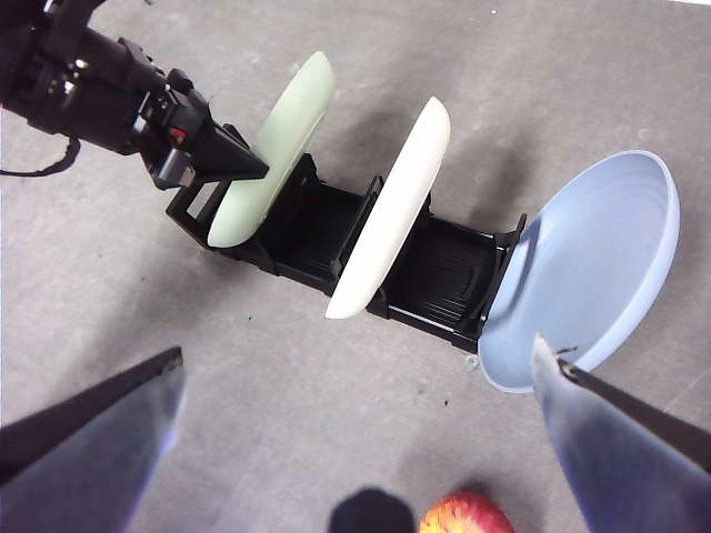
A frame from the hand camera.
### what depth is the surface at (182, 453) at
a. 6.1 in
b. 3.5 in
b.

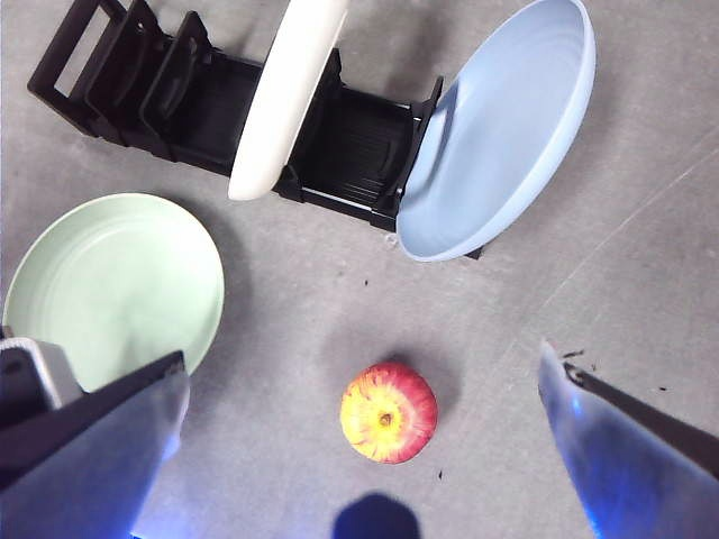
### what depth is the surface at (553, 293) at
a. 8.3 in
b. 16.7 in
b.

